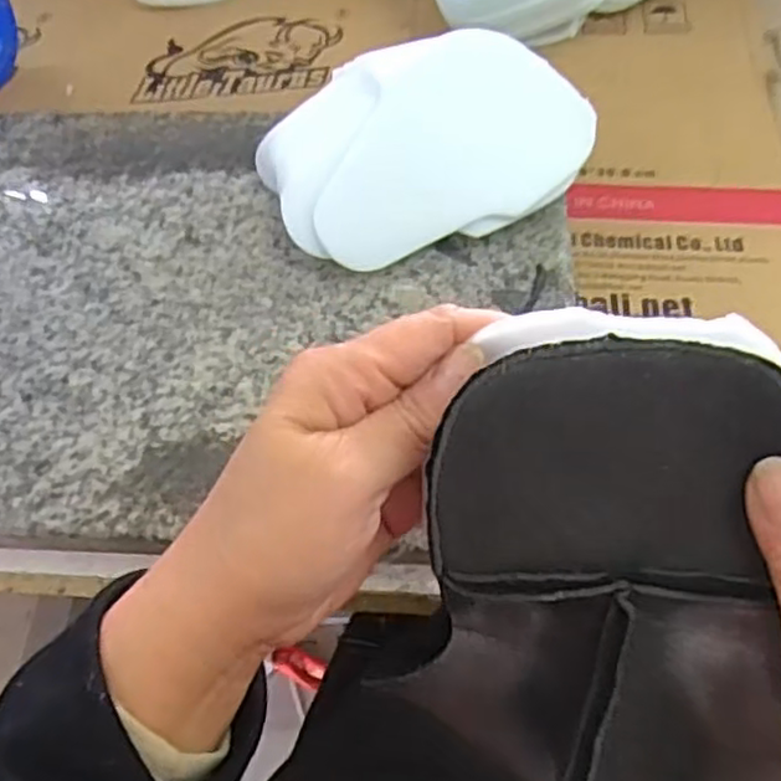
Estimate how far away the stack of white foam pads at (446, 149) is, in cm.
47.4
